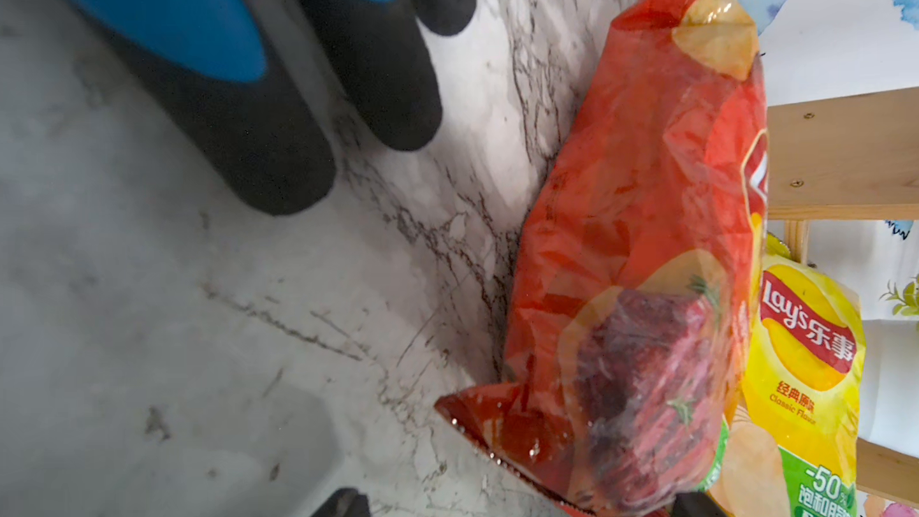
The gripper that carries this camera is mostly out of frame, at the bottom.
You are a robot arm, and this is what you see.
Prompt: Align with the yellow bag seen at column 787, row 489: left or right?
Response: right

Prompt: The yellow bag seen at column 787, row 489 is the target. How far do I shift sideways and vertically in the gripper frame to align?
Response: 5.5 inches to the right; 4.3 inches down

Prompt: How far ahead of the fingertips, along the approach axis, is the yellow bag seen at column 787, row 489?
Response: approximately 3.5 inches

